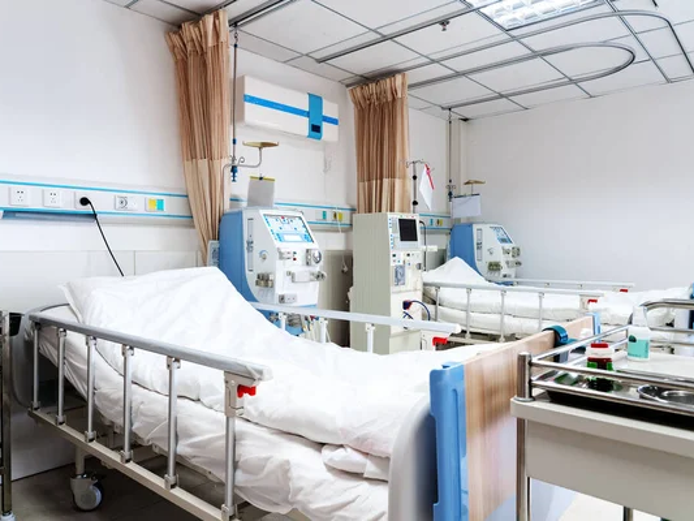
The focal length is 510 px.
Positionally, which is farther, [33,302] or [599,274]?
[599,274]

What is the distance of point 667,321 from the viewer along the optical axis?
11.4 feet

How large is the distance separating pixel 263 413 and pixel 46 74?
7.75 feet

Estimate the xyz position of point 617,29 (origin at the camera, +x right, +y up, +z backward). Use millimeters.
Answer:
(1875, 1602, -3615)

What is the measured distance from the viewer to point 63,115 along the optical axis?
2.82 metres

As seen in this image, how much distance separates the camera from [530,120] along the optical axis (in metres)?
5.67

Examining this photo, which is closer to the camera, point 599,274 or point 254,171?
point 254,171

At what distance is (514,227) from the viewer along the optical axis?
230 inches

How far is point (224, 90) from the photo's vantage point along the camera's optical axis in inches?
126

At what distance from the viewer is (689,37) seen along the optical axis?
378cm

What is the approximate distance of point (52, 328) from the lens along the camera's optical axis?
238 cm

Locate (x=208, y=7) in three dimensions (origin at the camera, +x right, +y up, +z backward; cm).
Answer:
(-85, 156, -314)

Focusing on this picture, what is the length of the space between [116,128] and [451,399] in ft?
9.06

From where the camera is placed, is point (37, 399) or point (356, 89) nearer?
point (37, 399)

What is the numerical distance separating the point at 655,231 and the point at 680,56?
5.24 ft

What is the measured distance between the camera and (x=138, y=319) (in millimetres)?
2401

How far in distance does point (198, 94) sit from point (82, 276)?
4.33 ft

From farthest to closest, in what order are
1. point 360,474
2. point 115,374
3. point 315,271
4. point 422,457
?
point 315,271 → point 115,374 → point 360,474 → point 422,457

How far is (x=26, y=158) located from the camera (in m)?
2.68

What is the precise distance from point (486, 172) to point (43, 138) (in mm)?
4666

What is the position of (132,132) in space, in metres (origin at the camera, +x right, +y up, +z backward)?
(-1.32, 0.79, -3.11)

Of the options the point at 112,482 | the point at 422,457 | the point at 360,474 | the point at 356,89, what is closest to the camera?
the point at 422,457

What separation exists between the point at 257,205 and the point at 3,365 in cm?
173
